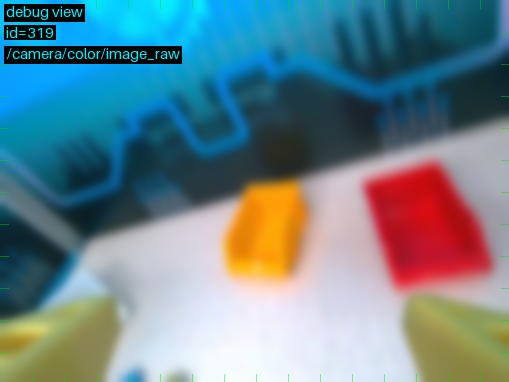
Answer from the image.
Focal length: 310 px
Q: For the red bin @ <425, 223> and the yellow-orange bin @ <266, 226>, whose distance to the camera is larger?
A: Between the red bin @ <425, 223> and the yellow-orange bin @ <266, 226>, the one lying at greater depth is the yellow-orange bin.
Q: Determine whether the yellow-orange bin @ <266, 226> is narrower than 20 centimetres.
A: yes
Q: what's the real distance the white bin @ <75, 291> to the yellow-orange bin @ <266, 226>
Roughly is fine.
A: distance from the white bin @ <75, 291> to the yellow-orange bin @ <266, 226> is roughly 46 centimetres
